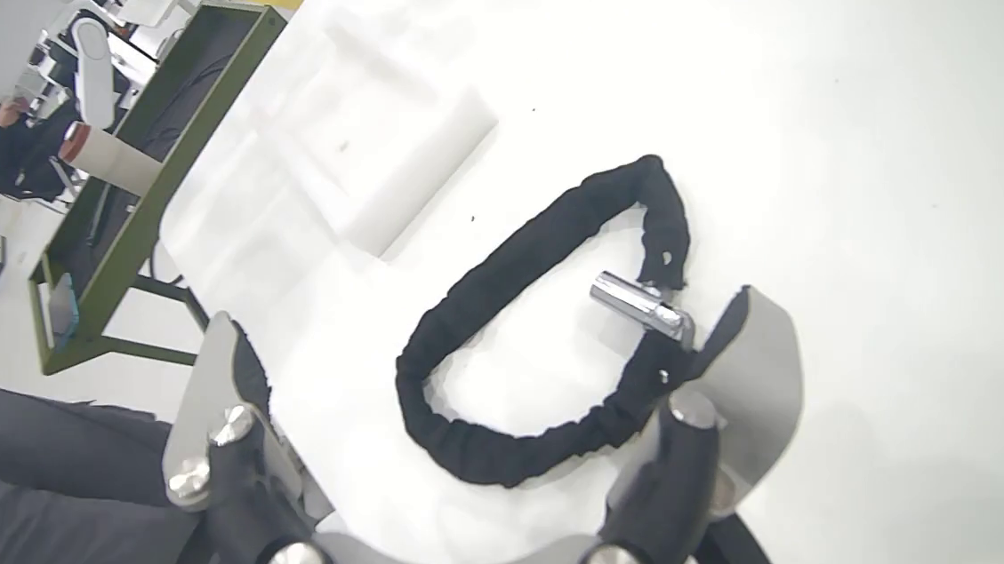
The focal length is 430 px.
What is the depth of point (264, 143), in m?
0.507
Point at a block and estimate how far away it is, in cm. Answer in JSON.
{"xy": [418, 144], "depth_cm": 32.7}
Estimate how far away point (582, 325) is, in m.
0.271
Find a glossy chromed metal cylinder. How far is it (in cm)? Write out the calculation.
Pixel: (637, 303)
Endpoints: (596, 276), (695, 334)
Apparent size = sqrt((695 - 596)^2 + (334 - 276)^2) = 115 px
Actual size ≈ 5.7 cm
Depth = focal length * actual size / apparent size = 430 * 5.7 / 115 = 21.3 cm
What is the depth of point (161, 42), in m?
3.030
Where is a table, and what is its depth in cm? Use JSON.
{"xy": [693, 66], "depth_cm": 28.7}
